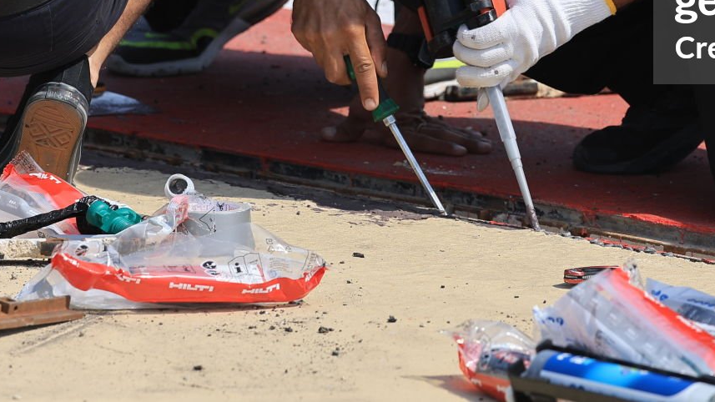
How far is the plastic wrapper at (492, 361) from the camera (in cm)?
509.0
